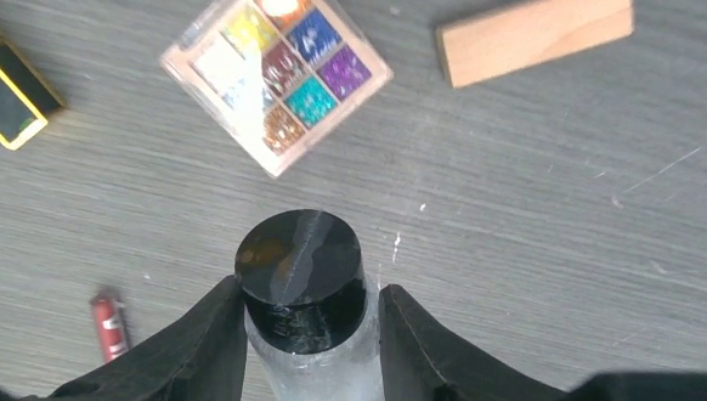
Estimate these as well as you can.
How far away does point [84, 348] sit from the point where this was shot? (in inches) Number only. 11.1
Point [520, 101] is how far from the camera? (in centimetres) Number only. 24.5
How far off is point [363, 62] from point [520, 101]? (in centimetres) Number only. 7.5
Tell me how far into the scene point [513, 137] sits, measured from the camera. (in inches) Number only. 9.9
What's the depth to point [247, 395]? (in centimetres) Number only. 30.1
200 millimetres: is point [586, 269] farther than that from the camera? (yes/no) yes
